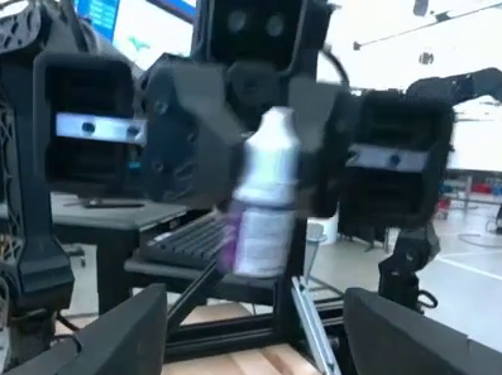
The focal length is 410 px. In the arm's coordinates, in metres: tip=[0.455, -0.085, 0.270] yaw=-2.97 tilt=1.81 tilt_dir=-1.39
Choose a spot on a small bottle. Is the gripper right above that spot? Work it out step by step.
Small bottle: at (263, 190)
Where the gripper would land: (257, 302)
Gap right in the image ≈ 0.002 m
Gap up in the image ≈ 0.004 m
Image right, in the arm's axes = (cos(yaw), sin(yaw)) = (cos(-2.97), sin(-2.97)) = (-0.985, -0.171)
Image up, in the arm's axes = (-sin(yaw), cos(yaw)) = (0.171, -0.985)
Move = gap right × image right + gap up × image up = 0.002 × (-0.985, -0.171) + 0.004 × (0.171, -0.985) = (-0.001, -0.004) m
Target = tip + move = (0.455, -0.085) + (-0.001, -0.004) = (0.454, -0.089) m
Distance to move = √((-0.001)² + (-0.004)²) = 0.004 m
Lined up (within 0.02 m)? 0.004 < 0.02, so yes
